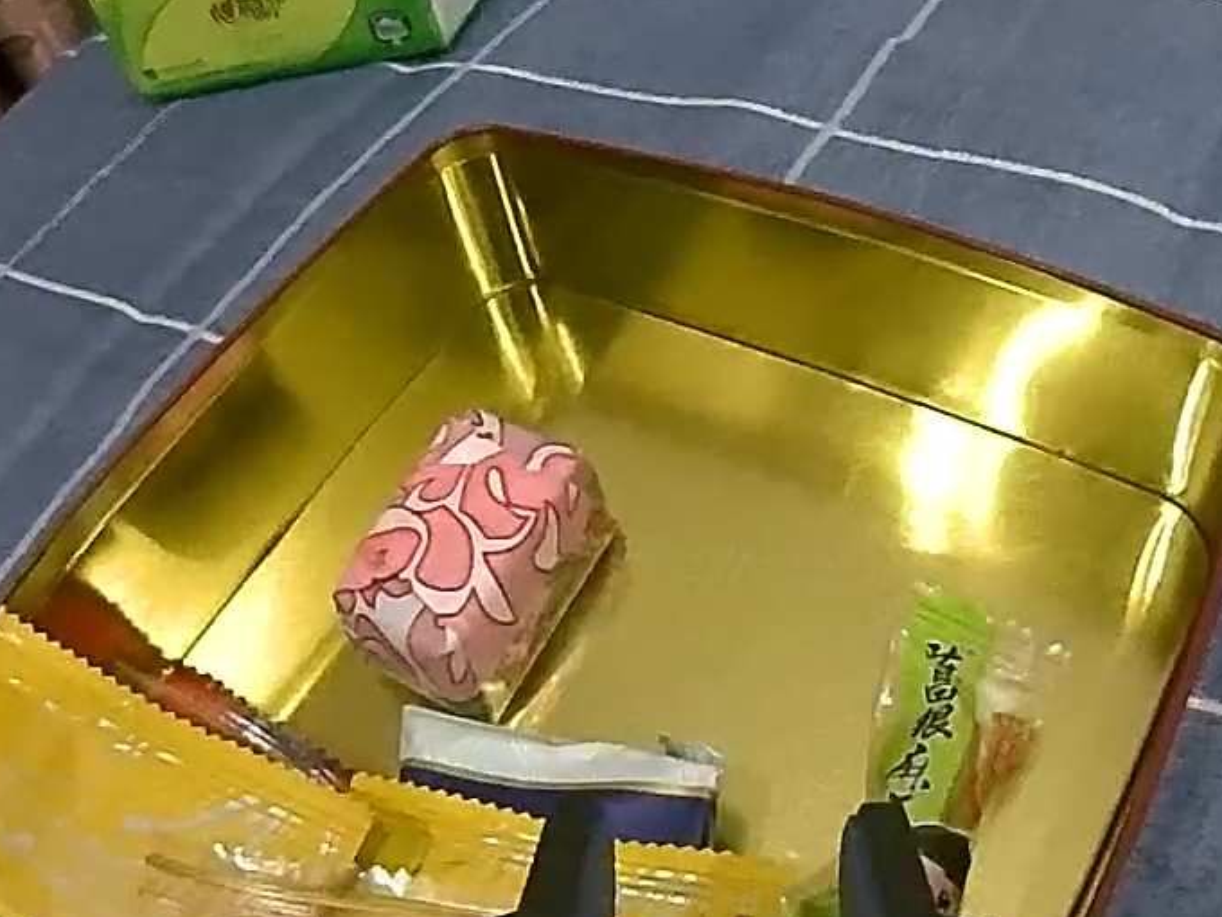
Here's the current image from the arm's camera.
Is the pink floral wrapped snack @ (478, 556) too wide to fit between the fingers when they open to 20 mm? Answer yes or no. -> yes
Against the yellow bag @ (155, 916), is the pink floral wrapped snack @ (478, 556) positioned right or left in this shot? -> right
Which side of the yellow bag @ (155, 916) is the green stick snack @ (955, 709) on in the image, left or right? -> right
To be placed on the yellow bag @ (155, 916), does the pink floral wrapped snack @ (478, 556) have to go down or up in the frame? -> down
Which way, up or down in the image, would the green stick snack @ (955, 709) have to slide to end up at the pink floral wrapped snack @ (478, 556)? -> up
